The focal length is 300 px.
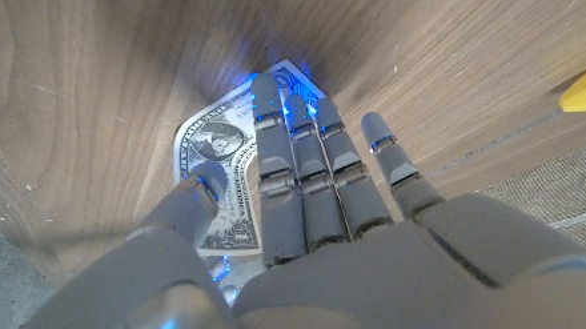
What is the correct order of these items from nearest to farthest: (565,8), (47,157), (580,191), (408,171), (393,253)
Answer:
(393,253)
(408,171)
(565,8)
(47,157)
(580,191)

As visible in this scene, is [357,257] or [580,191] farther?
[580,191]

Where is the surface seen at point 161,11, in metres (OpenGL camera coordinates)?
(-0.047, 0.050, -0.111)

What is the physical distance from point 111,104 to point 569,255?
0.178 meters

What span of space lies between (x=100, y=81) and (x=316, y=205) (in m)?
0.112

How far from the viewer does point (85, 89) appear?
142 mm

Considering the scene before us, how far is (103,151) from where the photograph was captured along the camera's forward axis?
0.189 metres

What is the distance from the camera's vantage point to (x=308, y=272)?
0.212 ft

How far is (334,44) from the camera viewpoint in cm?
13.7

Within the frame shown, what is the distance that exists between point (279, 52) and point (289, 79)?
0.046ft

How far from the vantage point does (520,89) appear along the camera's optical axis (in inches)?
7.97

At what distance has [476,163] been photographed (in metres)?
0.338

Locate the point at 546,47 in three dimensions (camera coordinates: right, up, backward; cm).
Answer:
(14.7, 6.2, -16.4)

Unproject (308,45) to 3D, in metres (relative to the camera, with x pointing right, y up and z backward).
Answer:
(0.007, 0.049, -0.136)

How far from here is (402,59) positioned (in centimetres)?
15.4

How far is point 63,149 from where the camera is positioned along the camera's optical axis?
0.181 meters

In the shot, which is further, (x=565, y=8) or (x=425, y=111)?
(x=425, y=111)

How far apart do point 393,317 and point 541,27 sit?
173 millimetres

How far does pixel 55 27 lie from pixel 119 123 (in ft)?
0.197

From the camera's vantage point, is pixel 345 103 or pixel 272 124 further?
pixel 345 103

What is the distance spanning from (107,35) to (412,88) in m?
0.156

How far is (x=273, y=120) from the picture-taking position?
4.65 inches

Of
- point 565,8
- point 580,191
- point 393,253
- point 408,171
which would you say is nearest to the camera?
point 393,253
